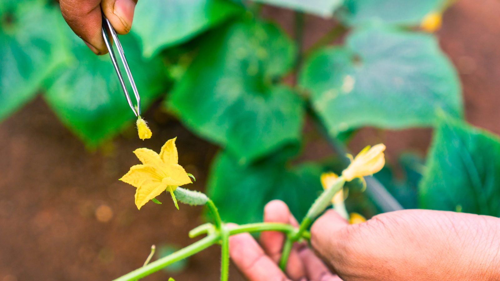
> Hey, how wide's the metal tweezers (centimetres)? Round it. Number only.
1
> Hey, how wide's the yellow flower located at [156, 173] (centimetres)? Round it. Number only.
5
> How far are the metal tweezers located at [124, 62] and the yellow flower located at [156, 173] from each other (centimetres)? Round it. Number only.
9
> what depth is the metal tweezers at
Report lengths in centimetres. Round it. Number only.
29
